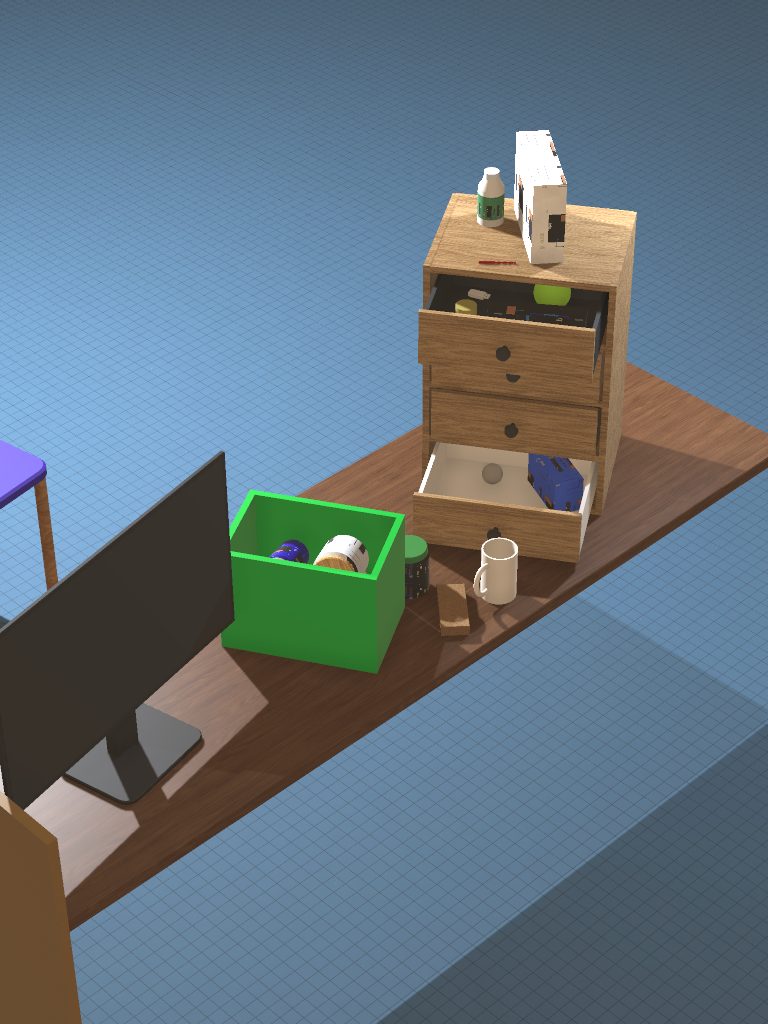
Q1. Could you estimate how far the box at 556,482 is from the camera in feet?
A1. Roughly 14.4 ft from the viewpoint.

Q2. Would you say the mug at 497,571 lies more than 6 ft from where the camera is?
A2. Yes

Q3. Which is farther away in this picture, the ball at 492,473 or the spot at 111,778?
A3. The ball at 492,473 is further away.

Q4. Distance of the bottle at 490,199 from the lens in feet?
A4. 14.1 ft.

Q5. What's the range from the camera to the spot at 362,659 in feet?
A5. Approximately 13.4 ft.

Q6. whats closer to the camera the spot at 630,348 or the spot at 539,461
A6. It's the spot at 539,461.

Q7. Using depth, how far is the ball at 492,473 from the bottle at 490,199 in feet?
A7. That's roughly 1.8 ft.

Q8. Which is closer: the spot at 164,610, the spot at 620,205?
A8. The spot at 164,610 is nearer.

